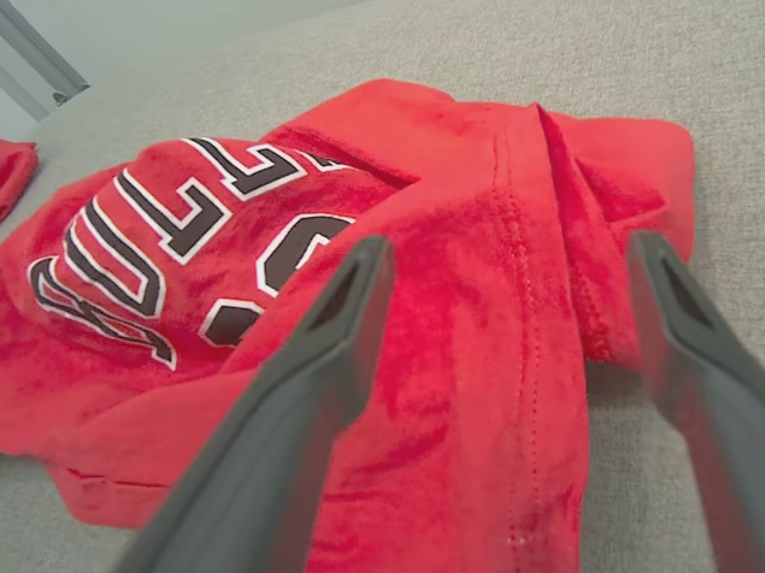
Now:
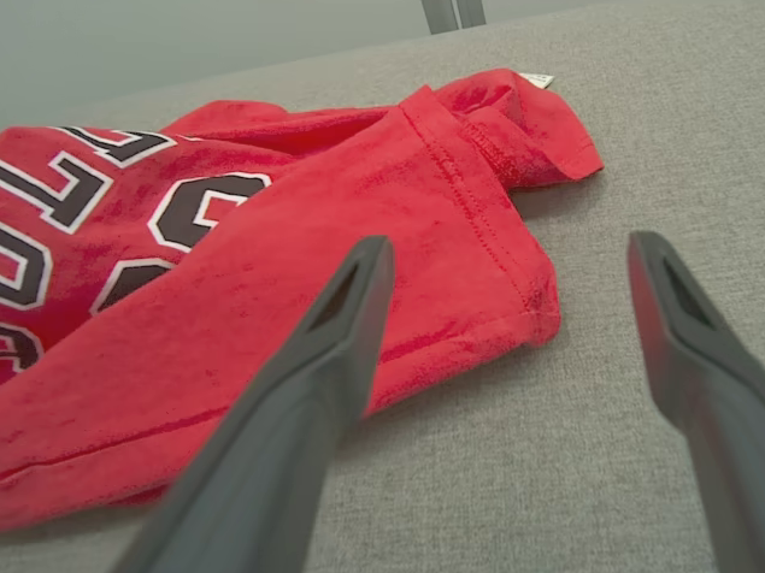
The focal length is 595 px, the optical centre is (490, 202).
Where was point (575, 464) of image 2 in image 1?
[692, 482]
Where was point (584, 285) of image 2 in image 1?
[726, 278]
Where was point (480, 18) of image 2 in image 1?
out of view
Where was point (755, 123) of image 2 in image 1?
out of view
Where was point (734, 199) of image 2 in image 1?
out of view
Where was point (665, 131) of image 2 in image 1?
out of view
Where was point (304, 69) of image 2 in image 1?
out of view
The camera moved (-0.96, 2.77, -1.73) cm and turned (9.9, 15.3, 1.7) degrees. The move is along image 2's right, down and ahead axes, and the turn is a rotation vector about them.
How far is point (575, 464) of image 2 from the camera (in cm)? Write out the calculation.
Same point in image 1: (692, 482)
Lens distortion: small
With the camera's turn undone = (692, 482) rotated by (-9.9, -15.3, -1.7) degrees = (547, 595)
Parallax in y = 595 - 464 = 131 px
Pixels from centre = 595 - 202 = 393 px
Depth = (focal length · move down - pixels from centre · move ahead) / parallax = (595 · 2.77 - 393 · (-1.73)) / 131 = (1648.15 - (-679.89)) / 131 = 2328.04 / 131 = 17.8 cm
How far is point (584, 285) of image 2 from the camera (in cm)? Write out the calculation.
Same point in image 1: (726, 278)
Lens distortion: small
With the camera's turn undone = (726, 278) rotated by (-9.9, -15.3, -1.7) degrees = (564, 373)
Parallax in y = 373 - 285 = 88 px
Pixels from centre = 373 - 202 = 171 px
Depth = (focal length · move down - pixels from centre · move ahead) / parallax = (595 · 2.77 - 171 · (-1.73)) / 88 = (1648.15 - (-295.83)) / 88 = 1943.98 / 88 = 22.1 cm
